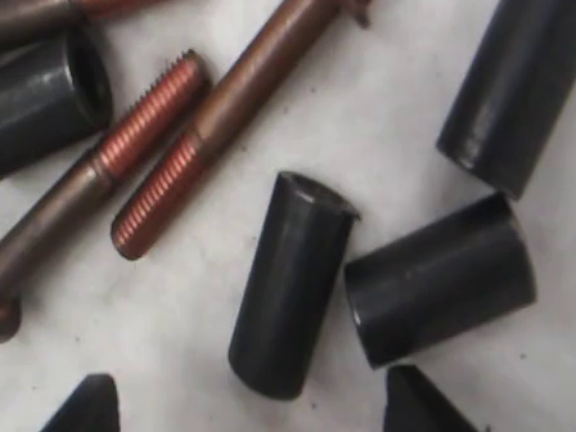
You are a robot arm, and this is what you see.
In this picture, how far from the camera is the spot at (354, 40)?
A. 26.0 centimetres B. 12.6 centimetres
B. 12.6 centimetres
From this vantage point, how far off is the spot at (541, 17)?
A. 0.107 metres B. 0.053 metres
A. 0.107 metres
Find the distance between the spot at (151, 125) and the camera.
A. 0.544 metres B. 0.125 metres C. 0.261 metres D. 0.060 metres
B. 0.125 metres
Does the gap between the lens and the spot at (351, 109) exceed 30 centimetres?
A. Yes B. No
B. No
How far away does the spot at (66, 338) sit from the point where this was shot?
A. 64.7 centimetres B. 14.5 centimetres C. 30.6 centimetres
B. 14.5 centimetres
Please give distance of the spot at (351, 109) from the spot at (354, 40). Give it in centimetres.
1.3 centimetres
